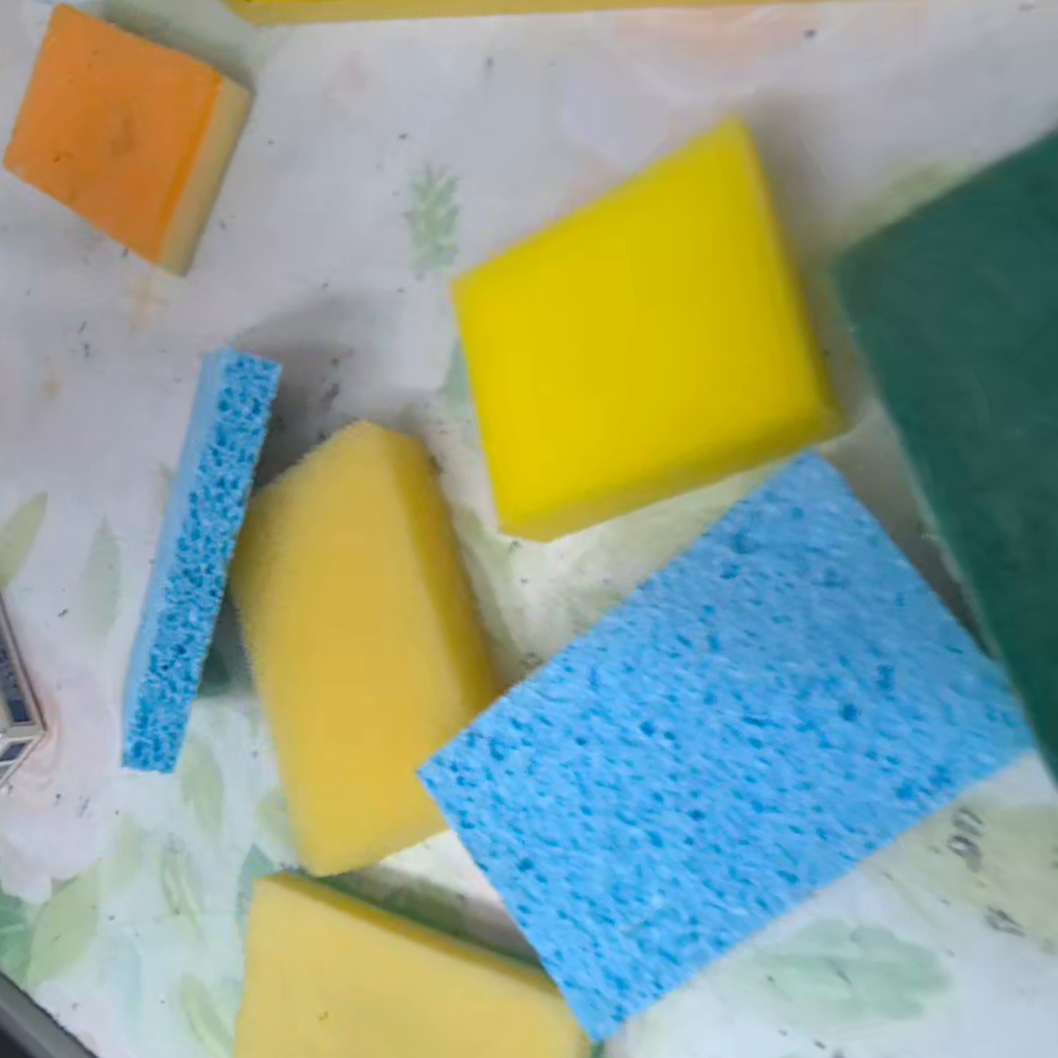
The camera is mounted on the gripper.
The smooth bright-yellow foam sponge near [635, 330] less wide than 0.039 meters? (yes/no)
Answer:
no
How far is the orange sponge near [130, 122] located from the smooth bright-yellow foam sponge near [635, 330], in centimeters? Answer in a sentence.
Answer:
Between the orange sponge near [130, 122] and the smooth bright-yellow foam sponge near [635, 330], the distance is 23.7 centimeters.
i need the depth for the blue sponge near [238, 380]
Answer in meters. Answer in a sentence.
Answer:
From where the picture was taken, the blue sponge near [238, 380] is about 0.261 meters away.
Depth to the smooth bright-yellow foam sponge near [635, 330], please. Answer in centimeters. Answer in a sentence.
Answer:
The camera is separated from the smooth bright-yellow foam sponge near [635, 330] by 22.2 centimeters.
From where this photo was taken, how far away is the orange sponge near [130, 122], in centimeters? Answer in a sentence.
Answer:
The camera is separated from the orange sponge near [130, 122] by 34.5 centimeters.
